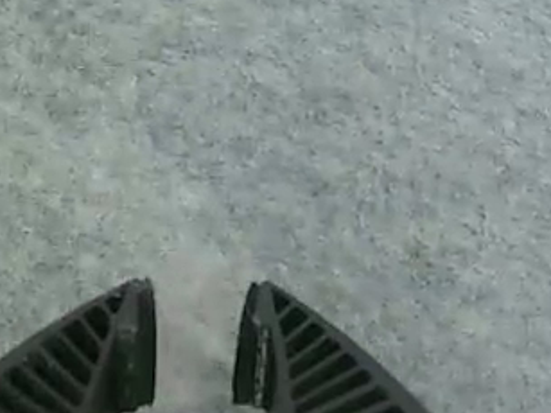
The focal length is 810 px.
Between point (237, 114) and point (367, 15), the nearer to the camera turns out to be point (237, 114).
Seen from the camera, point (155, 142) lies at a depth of 26cm.
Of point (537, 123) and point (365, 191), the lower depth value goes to point (365, 191).
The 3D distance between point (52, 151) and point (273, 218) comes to 7cm.
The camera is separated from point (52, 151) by 25cm.
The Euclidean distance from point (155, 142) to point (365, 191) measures 7cm.
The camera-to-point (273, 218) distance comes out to 26cm.
